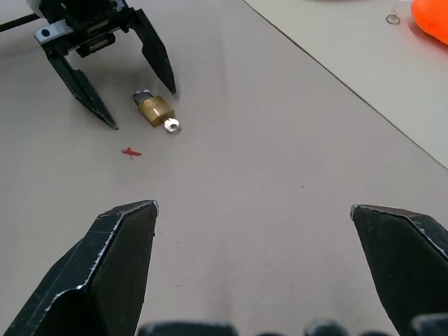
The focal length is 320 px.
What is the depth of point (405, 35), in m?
0.373
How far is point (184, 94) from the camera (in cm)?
29.2
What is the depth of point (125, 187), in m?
0.237
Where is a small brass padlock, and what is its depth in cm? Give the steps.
Location: (152, 106)
Endpoints: (148, 120), (166, 102)
Apparent size = √((166 - 148)² + (120 - 102)²) = 25 px
Actual size ≈ 2.2 cm
Depth = focal length × actual size / apparent size = 320 × 2.2 / 25 = 28.2 cm
